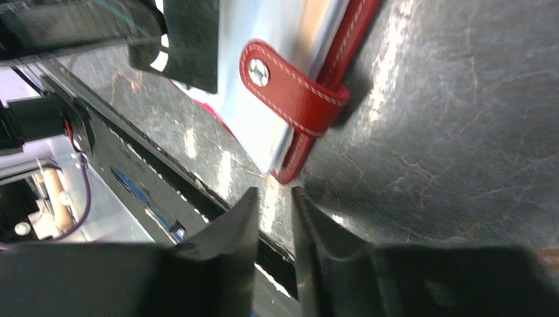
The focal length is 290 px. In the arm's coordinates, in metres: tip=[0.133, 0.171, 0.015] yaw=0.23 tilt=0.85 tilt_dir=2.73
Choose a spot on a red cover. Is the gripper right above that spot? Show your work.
Red cover: pixel (305, 100)
Spot straight below the gripper: (279, 190)
Offset right in the picture ≈ 0.026 m
Offset up in the picture ≈ 0.054 m
Picture right, in the arm's axes = (cos(yaw), sin(yaw)) = (cos(0.23), sin(0.23)) = (0.974, 0.228)
Picture up, in the arm's axes = (-sin(yaw), cos(yaw)) = (-0.228, 0.974)
Move = offset right × picture right + offset up × picture up = 0.026 × (0.974, 0.228) + 0.054 × (-0.228, 0.974) = (0.013, 0.059) m
New position = tip + move = (0.133, 0.171) + (0.013, 0.059) = (0.146, 0.230) m
Distance to move = √(0.013² + 0.059²) = 0.060 m
Lined up (within 0.02 m)? 0.060 ≥ 0.02, so no
